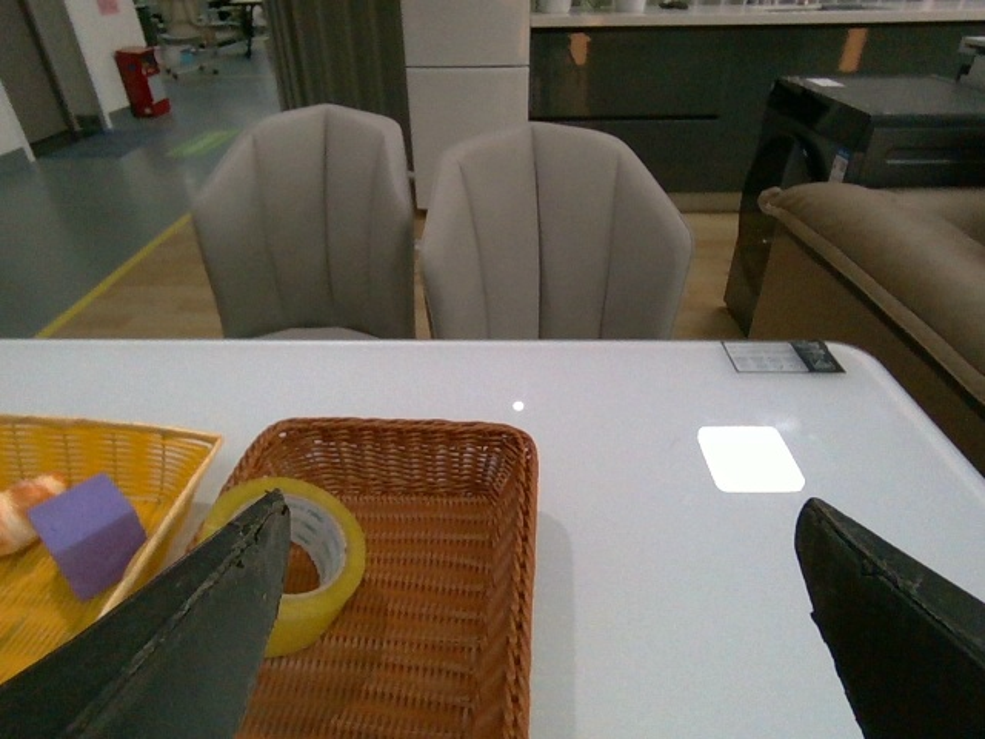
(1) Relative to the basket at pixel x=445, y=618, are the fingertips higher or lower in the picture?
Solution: In the picture, the fingertips appear higher than the basket at pixel x=445, y=618.
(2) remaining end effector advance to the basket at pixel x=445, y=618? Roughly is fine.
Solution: I'd say 22 centimeters.
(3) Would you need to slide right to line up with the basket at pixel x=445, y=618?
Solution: no
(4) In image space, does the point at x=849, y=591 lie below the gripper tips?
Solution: Yes.
